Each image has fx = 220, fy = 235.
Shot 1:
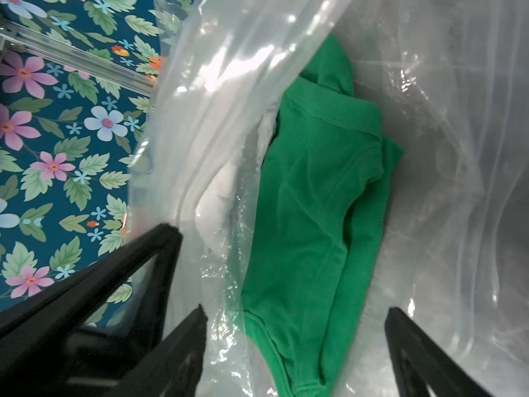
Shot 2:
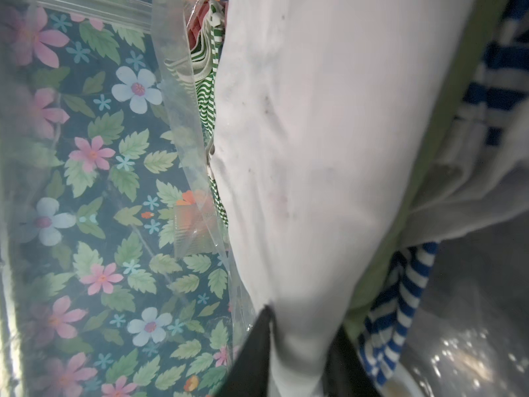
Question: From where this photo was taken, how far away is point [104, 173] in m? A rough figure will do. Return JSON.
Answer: {"estimate_m": 0.50}

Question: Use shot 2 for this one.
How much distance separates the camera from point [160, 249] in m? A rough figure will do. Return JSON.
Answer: {"estimate_m": 0.56}

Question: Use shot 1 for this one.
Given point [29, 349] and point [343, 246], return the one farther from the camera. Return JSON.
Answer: {"estimate": "point [343, 246]"}

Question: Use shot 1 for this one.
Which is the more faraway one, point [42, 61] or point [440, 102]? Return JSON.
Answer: {"estimate": "point [42, 61]"}

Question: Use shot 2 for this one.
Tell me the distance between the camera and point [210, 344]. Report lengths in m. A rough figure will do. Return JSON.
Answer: {"estimate_m": 0.63}

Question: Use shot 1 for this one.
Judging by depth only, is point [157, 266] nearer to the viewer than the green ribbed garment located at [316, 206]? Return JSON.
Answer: {"estimate": true}

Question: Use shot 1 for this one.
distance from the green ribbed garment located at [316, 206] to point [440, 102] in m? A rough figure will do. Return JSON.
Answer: {"estimate_m": 0.11}

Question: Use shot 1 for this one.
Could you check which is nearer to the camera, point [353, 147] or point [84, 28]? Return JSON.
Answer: {"estimate": "point [353, 147]"}

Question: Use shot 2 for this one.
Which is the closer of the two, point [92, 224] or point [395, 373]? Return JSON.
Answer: {"estimate": "point [395, 373]"}

